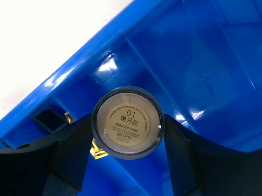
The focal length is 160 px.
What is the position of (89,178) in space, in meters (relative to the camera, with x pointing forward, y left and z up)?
(0.225, 0.065, -0.116)

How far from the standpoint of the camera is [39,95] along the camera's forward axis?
0.387ft

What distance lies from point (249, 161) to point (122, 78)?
0.162 metres

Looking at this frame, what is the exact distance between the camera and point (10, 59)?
0.195 metres

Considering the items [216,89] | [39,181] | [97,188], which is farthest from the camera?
[97,188]

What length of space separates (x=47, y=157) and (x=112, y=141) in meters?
0.060

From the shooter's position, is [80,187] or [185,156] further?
[80,187]

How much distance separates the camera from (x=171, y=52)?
0.578ft

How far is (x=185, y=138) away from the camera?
8.7 centimetres

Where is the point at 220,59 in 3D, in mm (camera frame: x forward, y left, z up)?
(174, -94, 40)

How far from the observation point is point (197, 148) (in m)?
0.072

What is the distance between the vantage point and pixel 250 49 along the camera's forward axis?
163 millimetres

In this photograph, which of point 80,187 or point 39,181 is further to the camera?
point 80,187

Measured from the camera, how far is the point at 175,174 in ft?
0.303

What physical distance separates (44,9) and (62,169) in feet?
0.562

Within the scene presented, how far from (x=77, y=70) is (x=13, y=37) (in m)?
0.134

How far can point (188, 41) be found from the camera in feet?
0.560
